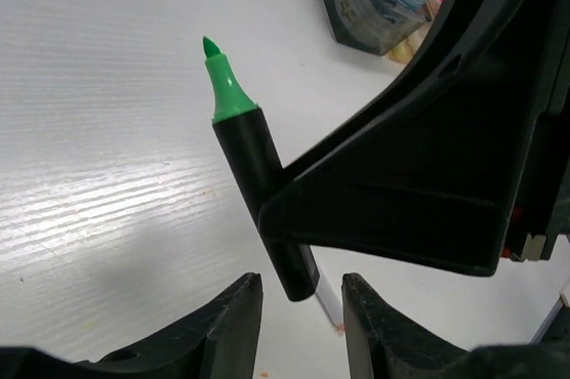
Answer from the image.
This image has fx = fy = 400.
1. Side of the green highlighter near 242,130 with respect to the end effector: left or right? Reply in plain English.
To grasp the green highlighter near 242,130, the jaws have to slide left.
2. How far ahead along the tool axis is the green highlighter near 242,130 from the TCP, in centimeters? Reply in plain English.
The approach depth from the fingertips to the green highlighter near 242,130 is about 3.1 centimeters.
